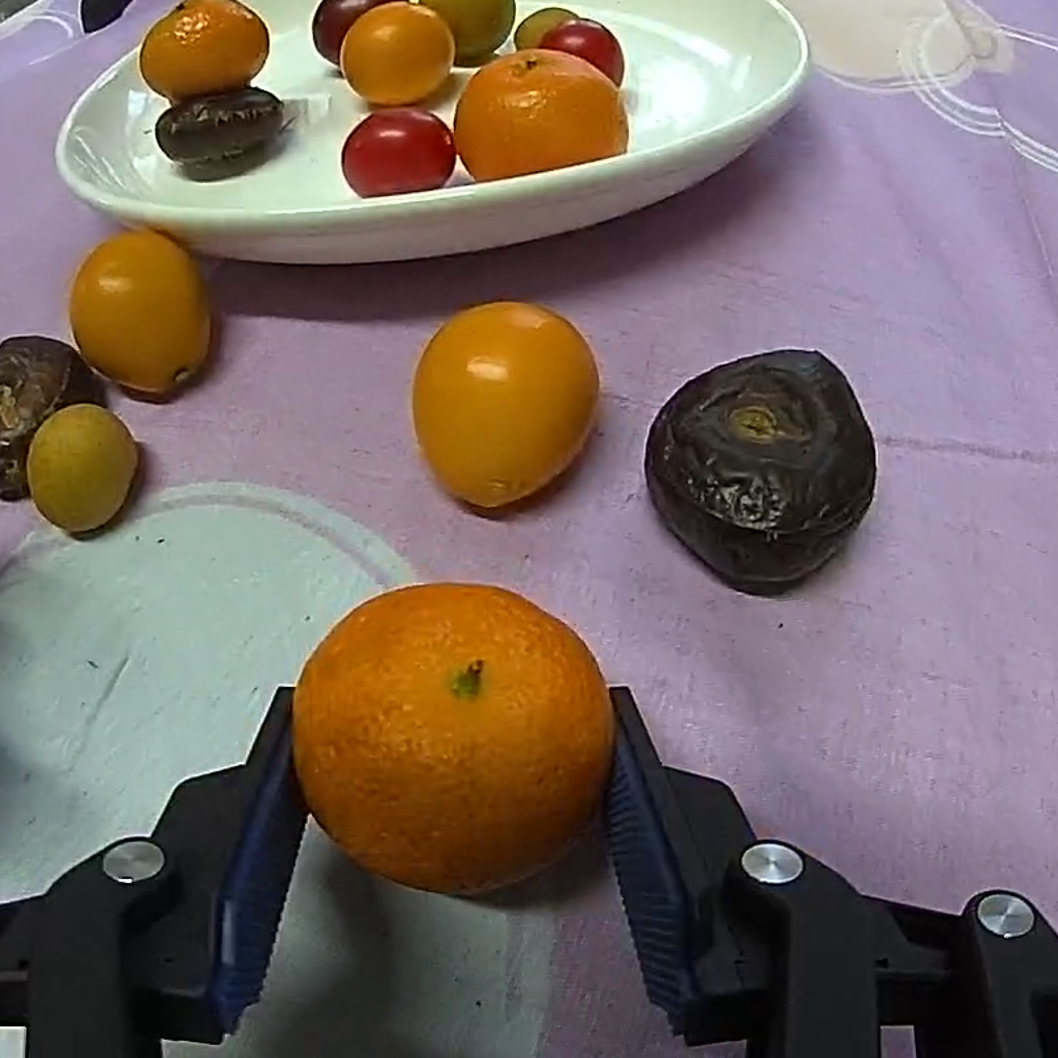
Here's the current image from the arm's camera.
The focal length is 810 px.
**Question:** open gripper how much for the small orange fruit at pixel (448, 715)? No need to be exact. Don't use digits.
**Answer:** four centimetres

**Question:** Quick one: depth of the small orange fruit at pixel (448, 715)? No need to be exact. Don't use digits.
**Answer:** nine centimetres

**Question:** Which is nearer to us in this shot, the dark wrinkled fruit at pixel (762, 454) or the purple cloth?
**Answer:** the dark wrinkled fruit

